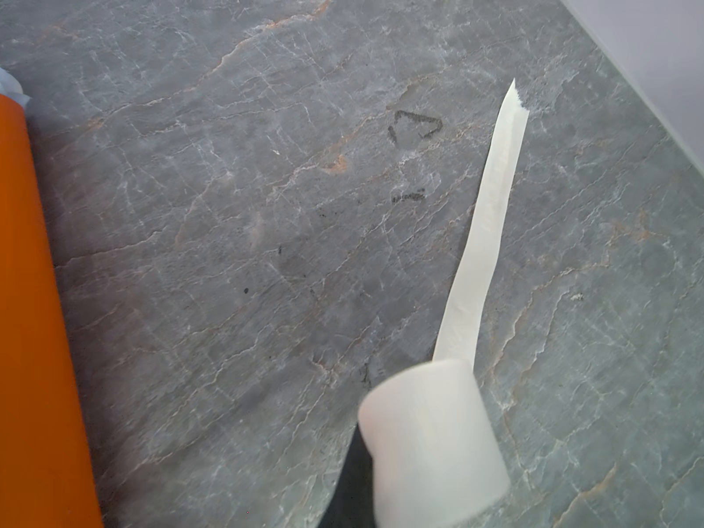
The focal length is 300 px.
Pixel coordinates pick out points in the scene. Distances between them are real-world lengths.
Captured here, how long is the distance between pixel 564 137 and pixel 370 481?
0.993ft

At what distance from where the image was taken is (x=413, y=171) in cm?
23.3

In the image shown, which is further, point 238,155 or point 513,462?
point 238,155

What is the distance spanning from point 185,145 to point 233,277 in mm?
106

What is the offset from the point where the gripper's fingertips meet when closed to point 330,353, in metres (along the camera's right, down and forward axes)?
(-0.020, 0.006, 0.098)

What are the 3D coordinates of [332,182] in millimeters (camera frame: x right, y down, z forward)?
(-14, -59, 228)

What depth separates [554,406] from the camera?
187mm

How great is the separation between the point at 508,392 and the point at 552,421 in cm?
3.2

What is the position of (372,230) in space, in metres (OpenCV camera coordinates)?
(0.016, -0.023, 0.217)

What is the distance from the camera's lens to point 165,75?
0.25m

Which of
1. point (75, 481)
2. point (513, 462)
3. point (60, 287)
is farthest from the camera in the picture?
point (60, 287)

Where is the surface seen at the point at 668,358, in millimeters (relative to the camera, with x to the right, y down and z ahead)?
(229, 64, 197)

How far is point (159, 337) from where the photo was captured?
0.636 ft

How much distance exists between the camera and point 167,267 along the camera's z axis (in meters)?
0.21

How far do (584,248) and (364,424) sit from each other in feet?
0.76

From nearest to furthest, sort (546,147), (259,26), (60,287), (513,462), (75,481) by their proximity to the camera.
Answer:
(75,481), (513,462), (60,287), (546,147), (259,26)

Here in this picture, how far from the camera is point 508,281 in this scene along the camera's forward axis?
210mm

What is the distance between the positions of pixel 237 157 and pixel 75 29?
178 millimetres

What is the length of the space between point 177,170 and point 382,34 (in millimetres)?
215

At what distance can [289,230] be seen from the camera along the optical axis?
215 millimetres

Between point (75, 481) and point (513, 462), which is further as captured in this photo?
point (513, 462)

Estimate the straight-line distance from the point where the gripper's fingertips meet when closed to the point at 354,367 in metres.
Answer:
0.10

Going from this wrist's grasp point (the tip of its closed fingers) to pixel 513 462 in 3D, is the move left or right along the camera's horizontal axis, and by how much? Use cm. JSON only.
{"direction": "right", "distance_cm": 9.2}

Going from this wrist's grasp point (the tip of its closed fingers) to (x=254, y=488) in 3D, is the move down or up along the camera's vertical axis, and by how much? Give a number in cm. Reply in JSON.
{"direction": "down", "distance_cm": 6.8}

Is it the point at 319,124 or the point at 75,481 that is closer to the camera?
the point at 75,481

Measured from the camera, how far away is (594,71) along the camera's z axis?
0.897 feet

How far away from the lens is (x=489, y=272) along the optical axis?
211 millimetres
